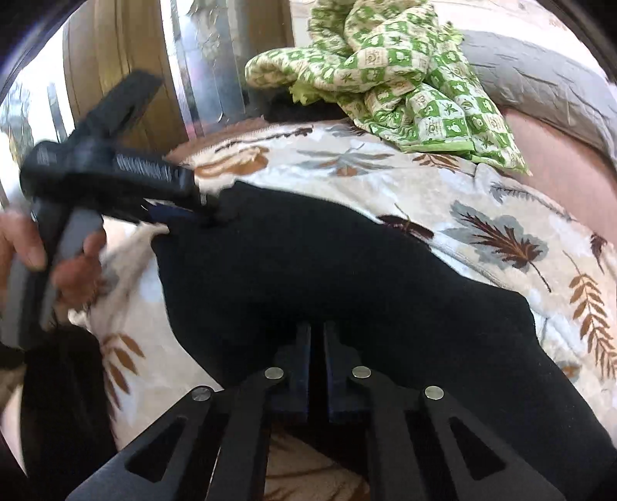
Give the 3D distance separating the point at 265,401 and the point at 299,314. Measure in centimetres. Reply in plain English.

The point at 299,314 lies at a distance from the point at 265,401 of about 7.5 cm.

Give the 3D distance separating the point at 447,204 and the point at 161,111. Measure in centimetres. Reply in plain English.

The point at 161,111 lies at a distance from the point at 447,204 of about 94.9 cm.

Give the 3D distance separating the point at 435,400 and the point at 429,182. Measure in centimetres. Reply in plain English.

The point at 429,182 lies at a distance from the point at 435,400 of about 29.5 cm.

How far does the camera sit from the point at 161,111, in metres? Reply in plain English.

Looking through the camera, the point at 161,111 is about 0.602 m away.

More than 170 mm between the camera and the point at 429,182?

yep

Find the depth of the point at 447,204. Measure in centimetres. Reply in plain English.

The depth of the point at 447,204 is 25.1 cm.

